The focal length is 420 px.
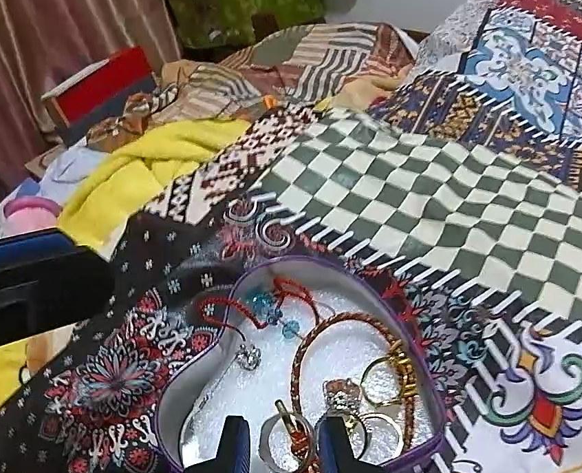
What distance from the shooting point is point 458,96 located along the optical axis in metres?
0.401

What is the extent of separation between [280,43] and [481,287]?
980 mm

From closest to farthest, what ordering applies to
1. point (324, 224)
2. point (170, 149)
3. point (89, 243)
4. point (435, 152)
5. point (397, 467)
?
1. point (397, 467)
2. point (324, 224)
3. point (435, 152)
4. point (89, 243)
5. point (170, 149)

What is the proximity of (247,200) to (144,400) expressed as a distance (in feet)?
0.386

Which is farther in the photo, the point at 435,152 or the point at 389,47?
the point at 389,47

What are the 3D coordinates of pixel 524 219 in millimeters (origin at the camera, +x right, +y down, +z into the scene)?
(117, -13, 193)

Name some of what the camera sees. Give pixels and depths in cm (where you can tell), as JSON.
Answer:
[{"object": "silver ring", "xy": [285, 443]}, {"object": "red string", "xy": [249, 315]}, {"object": "bed cover", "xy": [532, 202], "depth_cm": 20.3}, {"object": "heart box", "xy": [339, 353], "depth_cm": 15.4}]

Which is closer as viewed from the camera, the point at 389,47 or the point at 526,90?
the point at 526,90

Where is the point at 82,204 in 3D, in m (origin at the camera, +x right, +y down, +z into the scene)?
(-0.218, -0.042, 0.413)

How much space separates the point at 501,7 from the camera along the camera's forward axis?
47.0 centimetres

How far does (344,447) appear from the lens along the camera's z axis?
9.4cm

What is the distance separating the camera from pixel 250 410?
5.64 inches

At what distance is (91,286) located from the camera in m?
0.095

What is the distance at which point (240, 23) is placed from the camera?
1335 millimetres

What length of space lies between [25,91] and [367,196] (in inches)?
62.67

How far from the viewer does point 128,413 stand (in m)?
0.165

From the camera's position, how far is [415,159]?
24.6 cm

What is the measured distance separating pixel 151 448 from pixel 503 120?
41.7 centimetres
